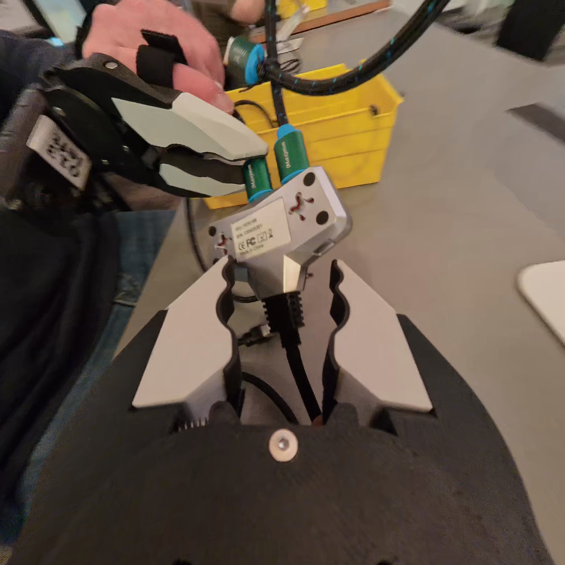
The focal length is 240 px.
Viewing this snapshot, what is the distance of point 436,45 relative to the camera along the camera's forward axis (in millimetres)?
703

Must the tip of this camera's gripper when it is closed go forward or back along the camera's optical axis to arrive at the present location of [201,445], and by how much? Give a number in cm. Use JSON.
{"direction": "back", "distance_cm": 10.3}

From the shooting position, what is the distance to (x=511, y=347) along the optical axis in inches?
7.42

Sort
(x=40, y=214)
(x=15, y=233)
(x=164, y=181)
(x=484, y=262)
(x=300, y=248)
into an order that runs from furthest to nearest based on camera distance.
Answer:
1. (x=15, y=233)
2. (x=484, y=262)
3. (x=164, y=181)
4. (x=40, y=214)
5. (x=300, y=248)

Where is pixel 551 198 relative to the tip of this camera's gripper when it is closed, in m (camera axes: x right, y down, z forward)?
(0.307, -0.082, 0.118)

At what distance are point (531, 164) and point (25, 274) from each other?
62.4cm

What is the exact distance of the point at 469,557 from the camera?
0.037 metres

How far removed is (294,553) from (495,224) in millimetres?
344

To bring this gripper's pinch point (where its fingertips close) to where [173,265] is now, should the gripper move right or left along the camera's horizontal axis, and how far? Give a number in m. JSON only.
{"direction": "left", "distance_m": 0.150}

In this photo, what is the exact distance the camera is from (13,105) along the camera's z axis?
27.5cm

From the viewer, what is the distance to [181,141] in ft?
0.487

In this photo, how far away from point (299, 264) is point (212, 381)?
7.8 cm

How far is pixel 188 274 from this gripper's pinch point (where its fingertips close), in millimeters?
199

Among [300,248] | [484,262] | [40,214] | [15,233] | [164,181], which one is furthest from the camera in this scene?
[15,233]

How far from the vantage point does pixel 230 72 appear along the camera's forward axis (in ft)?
0.484

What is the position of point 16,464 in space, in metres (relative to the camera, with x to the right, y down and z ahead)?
(-0.263, 0.180, 0.234)

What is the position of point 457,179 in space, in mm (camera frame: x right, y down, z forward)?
(237, -140, 322)

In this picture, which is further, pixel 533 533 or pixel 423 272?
pixel 423 272

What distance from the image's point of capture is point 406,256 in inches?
10.27

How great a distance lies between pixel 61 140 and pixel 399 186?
0.366 metres

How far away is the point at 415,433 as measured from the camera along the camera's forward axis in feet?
0.181

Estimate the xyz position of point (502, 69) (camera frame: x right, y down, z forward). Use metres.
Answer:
(0.470, -0.454, 0.506)

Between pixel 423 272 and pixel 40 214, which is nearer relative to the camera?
pixel 40 214

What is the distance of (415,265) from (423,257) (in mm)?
15

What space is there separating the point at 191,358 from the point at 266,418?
0.149m

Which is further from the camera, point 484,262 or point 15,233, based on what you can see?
point 15,233

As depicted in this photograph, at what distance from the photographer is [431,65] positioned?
0.609 meters
